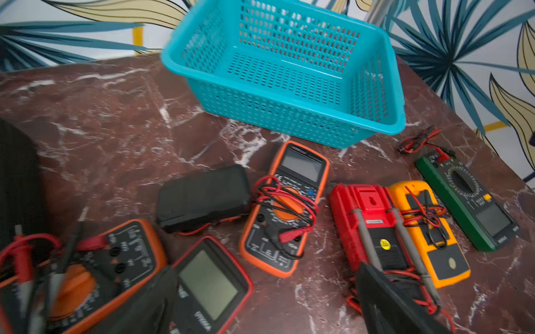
camera-to-small black box @ <202, 196> distance: 239 mm
TCP to the orange meter @ <285, 207> along tool axis: 133 mm
TCP correction for the red-edged meter @ <211, 283>: 63 mm to the left / 117 mm down
fingertip-to-small black box @ <202, 196> lateral offset: 82 mm to the left
L/R of the orange meter @ <285, 207> w.r.t. gripper: right
TCP to the red-edged meter @ <211, 283> along tool axis: 70 mm
